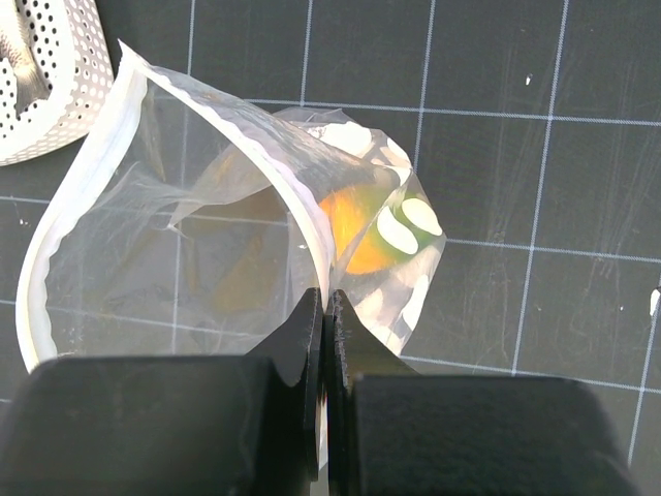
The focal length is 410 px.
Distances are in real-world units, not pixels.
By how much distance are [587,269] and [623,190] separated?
69 mm

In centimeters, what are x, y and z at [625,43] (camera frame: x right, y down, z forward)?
(23.2, -16.1, 31.7)

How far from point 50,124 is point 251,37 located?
178 mm

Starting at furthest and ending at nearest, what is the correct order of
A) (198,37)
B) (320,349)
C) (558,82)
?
1. (198,37)
2. (558,82)
3. (320,349)

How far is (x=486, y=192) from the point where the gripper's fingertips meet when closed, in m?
0.242

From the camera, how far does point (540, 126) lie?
13.01 inches

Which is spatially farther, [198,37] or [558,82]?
[198,37]

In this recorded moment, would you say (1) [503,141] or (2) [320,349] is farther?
(1) [503,141]

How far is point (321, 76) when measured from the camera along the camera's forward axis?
352 mm

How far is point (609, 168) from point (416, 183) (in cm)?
15.5

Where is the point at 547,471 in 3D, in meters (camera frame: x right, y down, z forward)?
(0.016, 0.016, 0.029)

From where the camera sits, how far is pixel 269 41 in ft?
1.168

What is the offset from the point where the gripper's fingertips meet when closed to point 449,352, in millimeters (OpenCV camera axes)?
(107, 75, 208)

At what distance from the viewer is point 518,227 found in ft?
1.115

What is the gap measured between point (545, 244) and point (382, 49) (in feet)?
0.706

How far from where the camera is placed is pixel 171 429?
0.101 ft

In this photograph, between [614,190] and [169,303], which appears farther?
[614,190]

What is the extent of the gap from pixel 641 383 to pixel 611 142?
203 mm

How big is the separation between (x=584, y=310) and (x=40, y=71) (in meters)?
0.542

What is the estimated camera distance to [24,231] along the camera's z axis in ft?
1.334

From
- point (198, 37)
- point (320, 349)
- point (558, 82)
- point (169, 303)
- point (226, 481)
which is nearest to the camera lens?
point (226, 481)

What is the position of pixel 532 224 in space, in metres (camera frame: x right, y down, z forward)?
(0.168, -0.019, 0.338)

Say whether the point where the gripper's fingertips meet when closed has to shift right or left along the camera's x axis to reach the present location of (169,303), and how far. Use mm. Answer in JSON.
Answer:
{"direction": "left", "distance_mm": 101}

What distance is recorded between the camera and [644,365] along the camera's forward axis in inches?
13.19

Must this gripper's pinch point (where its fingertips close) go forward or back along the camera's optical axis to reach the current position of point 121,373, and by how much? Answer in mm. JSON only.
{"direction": "back", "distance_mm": 116}

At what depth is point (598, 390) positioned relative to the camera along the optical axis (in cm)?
34.2

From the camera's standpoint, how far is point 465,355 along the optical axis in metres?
0.355
